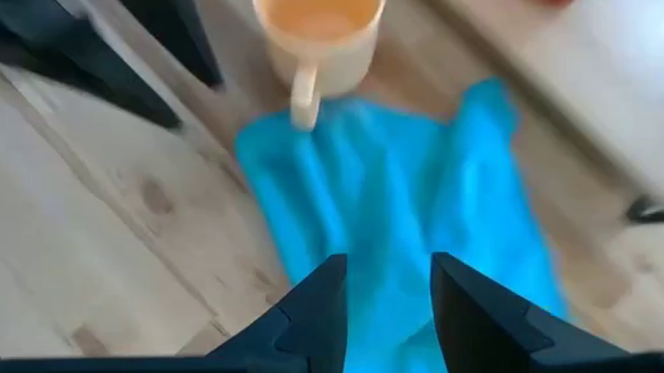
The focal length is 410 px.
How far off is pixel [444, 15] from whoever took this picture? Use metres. 0.370 m
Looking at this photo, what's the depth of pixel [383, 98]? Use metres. 0.354 m
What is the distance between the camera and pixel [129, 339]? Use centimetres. 31.6 cm
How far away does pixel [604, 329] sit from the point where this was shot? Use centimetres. 31.8 cm
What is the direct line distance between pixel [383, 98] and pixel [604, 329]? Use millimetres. 263 mm
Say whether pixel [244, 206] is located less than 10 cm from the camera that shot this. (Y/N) N
